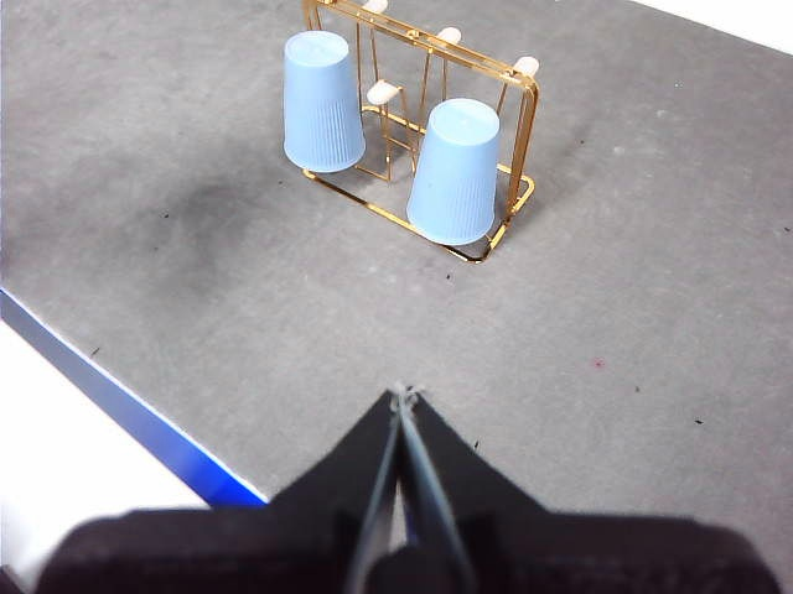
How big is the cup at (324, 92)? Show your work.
Real size: about 11.8 cm
Endpoints: (324, 31), (324, 171)
Size in the image = 171 - 31 = 140 px
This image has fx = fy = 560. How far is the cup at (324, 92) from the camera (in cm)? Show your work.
Distance = focal length * real size / size in the image = 560 * 11.8 / 140 = 47.2 cm
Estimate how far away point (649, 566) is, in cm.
5.4
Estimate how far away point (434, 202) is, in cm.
47.9
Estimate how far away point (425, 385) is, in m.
0.484
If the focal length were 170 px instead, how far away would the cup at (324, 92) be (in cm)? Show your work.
Distance = focal length * real size / size in the image = 170 * 11.8 / 140 = 14.3 cm
